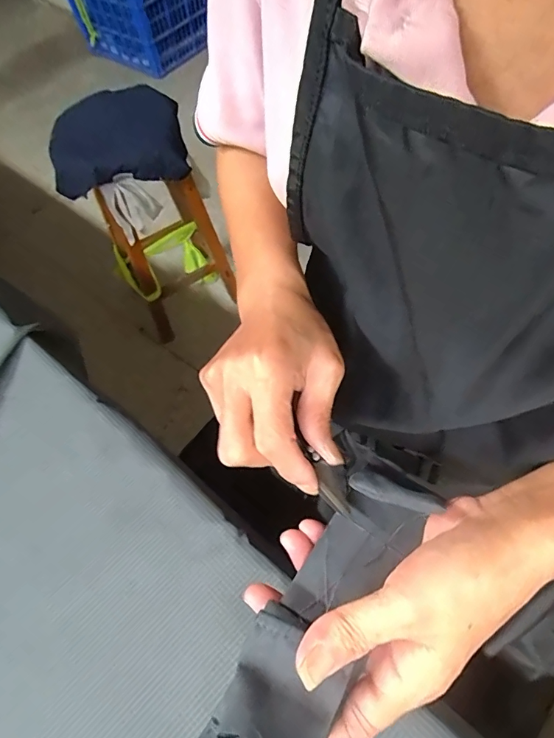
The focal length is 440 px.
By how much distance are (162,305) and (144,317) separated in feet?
0.406

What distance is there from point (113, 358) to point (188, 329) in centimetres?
27.2

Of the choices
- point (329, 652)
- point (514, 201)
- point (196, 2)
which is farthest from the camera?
point (196, 2)

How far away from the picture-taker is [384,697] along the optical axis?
0.611ft

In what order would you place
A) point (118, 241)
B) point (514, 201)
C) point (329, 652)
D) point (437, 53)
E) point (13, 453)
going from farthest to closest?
1. point (118, 241)
2. point (13, 453)
3. point (329, 652)
4. point (437, 53)
5. point (514, 201)

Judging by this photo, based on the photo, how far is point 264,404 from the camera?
0.211 meters

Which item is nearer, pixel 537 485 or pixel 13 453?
pixel 537 485

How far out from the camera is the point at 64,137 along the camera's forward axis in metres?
0.942

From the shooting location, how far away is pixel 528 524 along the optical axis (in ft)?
0.618

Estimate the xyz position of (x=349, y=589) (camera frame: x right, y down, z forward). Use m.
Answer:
(0.035, 0.108, 0.216)

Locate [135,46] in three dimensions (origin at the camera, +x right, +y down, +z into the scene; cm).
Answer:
(-62.8, -143.4, 197.1)

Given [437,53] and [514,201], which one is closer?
[514,201]

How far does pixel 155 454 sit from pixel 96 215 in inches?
79.83

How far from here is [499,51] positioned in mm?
154

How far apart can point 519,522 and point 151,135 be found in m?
1.044

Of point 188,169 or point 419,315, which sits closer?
point 419,315

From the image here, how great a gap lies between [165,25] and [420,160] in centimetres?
235.2

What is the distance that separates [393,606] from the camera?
0.579 ft

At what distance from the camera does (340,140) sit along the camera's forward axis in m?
0.201

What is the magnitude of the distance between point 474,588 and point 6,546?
34.3 centimetres

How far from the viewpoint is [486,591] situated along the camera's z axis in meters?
0.174

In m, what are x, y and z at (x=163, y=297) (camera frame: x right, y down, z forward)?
(-0.342, -0.217, 1.339)

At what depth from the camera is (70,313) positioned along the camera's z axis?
3.879 ft
